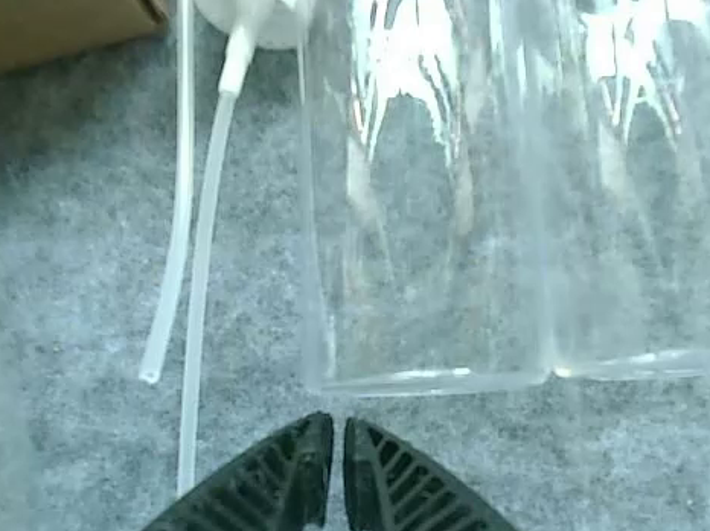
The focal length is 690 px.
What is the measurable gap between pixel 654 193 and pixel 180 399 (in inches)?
4.16

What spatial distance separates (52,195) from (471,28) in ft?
0.315

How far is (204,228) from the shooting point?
5.75 inches

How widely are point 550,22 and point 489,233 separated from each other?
49 mm

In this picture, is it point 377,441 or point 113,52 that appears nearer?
point 377,441

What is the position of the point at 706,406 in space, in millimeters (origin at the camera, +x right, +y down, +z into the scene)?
(69, 28, 132)

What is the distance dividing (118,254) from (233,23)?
0.174 feet

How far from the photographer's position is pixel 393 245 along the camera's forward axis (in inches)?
5.61

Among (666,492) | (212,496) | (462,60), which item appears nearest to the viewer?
(212,496)

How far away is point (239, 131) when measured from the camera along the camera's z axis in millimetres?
150

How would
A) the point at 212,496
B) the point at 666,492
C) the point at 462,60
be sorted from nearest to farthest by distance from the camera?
the point at 212,496
the point at 666,492
the point at 462,60

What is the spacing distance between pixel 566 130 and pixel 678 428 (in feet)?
0.213

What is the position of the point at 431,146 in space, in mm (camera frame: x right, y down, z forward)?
(16, -25, 146)

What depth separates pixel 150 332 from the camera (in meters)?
0.142

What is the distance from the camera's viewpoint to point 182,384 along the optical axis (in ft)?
0.457

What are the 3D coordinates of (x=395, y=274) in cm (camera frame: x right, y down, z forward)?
(0.8, 0.2, 14.1)

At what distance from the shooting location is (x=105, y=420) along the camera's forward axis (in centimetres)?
13.9

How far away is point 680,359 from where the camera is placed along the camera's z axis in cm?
13.4

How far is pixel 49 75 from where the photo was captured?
15.5cm

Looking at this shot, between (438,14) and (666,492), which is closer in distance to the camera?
(666,492)

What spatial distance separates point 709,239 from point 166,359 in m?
0.113

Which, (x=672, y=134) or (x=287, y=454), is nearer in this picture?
(x=287, y=454)

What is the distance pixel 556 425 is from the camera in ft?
0.436
